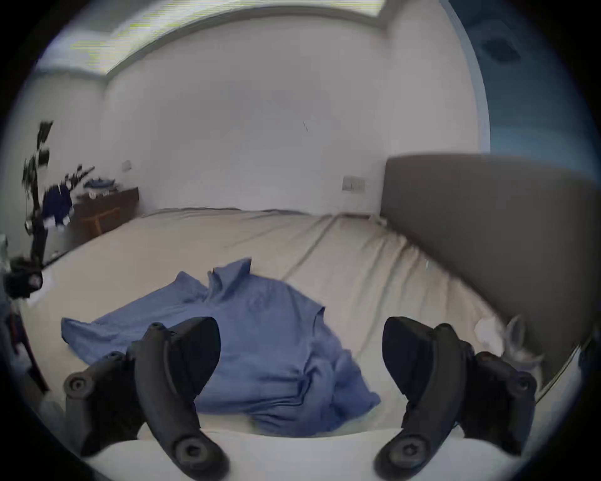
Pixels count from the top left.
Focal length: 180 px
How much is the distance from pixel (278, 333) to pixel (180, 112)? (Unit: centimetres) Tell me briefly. Straight-line distance, pixel (278, 333) to pixel (180, 112): 174.4 centimetres.
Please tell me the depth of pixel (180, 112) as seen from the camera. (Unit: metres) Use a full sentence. Looking through the camera, pixel (180, 112) is about 1.017 metres away.
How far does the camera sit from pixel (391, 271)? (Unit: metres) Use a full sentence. The distance between the lens and pixel (391, 271) is 0.569 metres.
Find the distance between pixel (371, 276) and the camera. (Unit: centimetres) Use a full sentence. The camera is separated from pixel (371, 276) by 54.7 centimetres.
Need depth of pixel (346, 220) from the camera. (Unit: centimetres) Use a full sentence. From where the picture was taken, pixel (346, 220) is about 121.0 centimetres away.
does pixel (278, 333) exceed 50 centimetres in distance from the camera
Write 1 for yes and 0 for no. 0
